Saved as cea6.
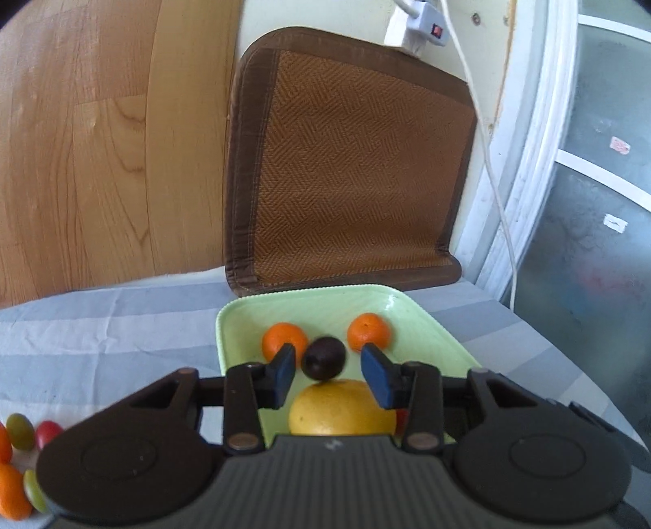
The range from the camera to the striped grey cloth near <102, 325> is 244 mm.
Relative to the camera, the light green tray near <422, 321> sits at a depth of 258 mm.
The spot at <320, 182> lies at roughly 354 mm from the camera.
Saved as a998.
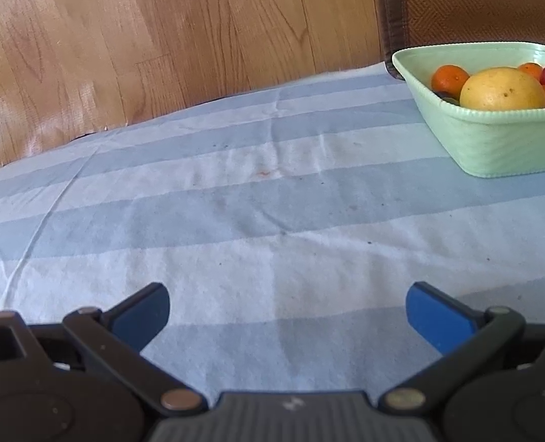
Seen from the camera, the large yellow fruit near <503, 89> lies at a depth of 192 mm.
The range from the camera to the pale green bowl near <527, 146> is 190 mm.
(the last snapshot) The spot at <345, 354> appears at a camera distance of 152 mm.
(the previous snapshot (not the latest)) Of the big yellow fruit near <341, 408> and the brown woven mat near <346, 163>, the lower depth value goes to the big yellow fruit.
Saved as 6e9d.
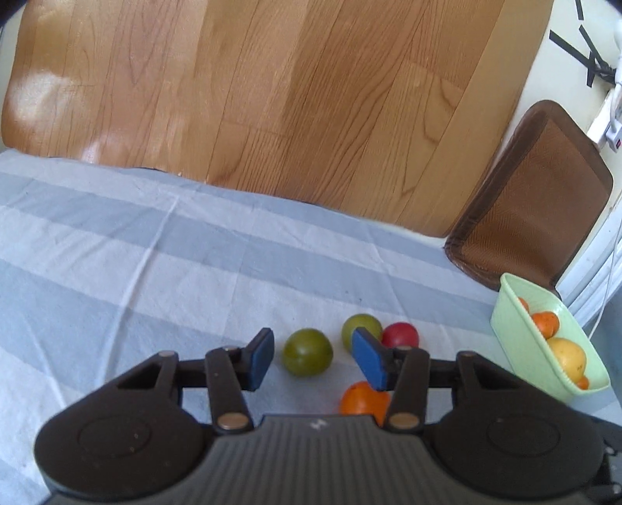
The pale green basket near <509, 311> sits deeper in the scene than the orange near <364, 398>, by 120 mm.
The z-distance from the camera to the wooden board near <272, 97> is 287 mm.
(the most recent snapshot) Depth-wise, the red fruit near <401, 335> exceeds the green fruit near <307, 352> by 34 mm.
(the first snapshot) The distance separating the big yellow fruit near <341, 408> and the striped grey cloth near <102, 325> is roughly 262 mm.
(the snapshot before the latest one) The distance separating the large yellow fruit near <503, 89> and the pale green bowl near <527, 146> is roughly 39 mm.
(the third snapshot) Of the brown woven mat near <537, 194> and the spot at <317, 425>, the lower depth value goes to the spot at <317, 425>.
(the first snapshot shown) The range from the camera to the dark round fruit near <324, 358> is 150 mm.
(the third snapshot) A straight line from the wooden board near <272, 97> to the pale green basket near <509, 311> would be 351 mm long.
